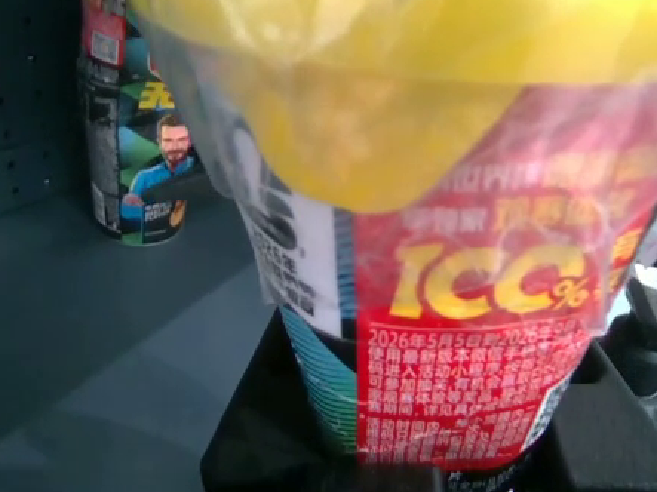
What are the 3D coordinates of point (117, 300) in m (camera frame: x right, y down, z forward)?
(-0.145, 0.038, 0.351)

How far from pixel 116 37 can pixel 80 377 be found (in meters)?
0.200

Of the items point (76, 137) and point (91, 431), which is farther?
point (76, 137)

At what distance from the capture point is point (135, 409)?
297 millimetres

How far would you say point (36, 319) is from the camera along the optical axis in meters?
0.322

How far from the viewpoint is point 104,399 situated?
0.973 feet

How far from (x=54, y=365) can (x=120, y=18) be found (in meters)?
0.205

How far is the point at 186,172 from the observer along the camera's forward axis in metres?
0.372

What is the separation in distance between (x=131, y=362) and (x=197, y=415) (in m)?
0.056

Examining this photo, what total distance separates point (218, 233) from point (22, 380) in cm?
18.5

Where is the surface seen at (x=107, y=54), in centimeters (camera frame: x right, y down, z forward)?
(-12.8, -11.2, 29.9)

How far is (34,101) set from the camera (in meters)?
0.353

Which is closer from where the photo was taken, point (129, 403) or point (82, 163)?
point (129, 403)

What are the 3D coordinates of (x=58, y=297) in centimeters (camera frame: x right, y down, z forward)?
(-17.8, 3.4, 34.0)

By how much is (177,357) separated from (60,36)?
0.227m

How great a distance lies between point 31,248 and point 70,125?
0.097m

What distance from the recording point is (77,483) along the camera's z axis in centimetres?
25.9

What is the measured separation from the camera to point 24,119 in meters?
0.355

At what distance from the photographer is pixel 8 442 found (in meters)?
0.266

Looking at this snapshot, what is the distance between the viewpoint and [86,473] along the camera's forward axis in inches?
10.38
